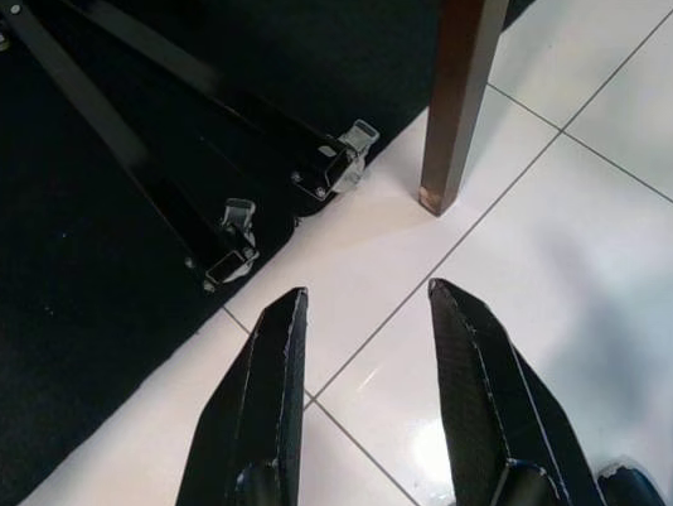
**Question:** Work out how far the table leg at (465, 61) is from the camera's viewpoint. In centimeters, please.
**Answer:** About 45.3 centimetres.

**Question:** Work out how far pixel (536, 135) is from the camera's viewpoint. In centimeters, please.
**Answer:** About 79.6 centimetres.

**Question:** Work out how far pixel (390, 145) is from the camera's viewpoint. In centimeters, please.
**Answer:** About 80.9 centimetres.

